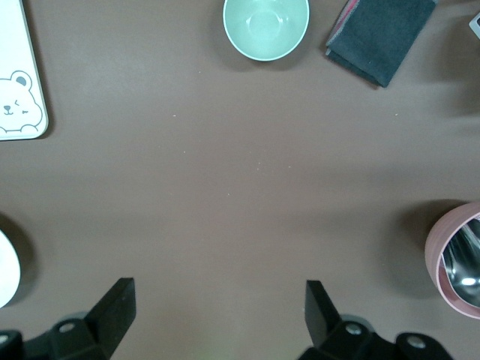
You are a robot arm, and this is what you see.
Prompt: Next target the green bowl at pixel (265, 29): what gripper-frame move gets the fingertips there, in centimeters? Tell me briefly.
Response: You'd move 5.1 cm right, 25.9 cm up and 31.2 cm forward.

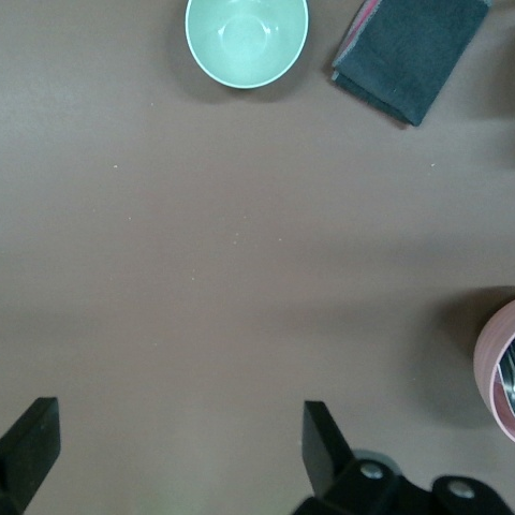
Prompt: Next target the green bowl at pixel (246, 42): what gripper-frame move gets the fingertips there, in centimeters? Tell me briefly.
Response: You'd move 5.1 cm right, 25.9 cm up and 31.3 cm forward.

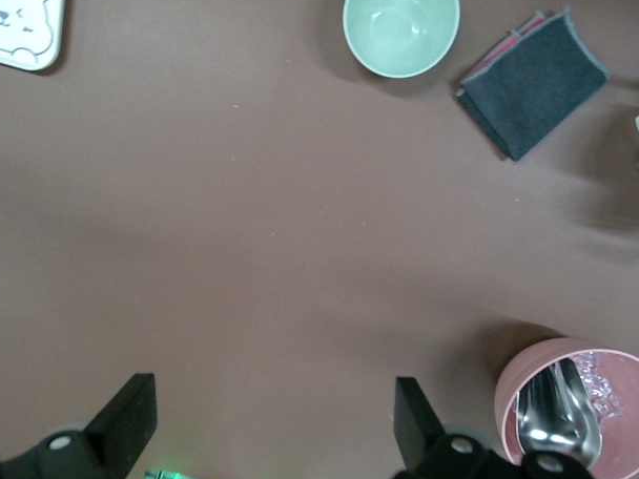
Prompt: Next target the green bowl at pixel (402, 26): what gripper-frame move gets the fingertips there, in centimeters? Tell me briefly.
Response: You'd move 12.4 cm right, 26.4 cm up and 32.7 cm forward.

